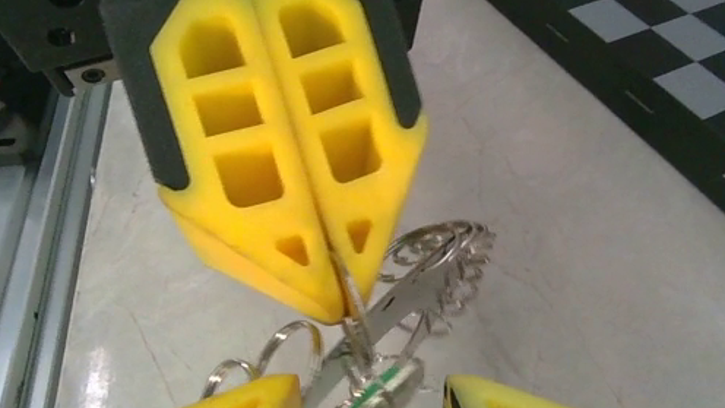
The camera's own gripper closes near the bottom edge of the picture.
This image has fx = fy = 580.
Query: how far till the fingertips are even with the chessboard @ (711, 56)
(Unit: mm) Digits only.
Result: 305
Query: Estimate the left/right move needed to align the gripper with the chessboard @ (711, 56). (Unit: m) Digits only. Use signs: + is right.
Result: 0.223
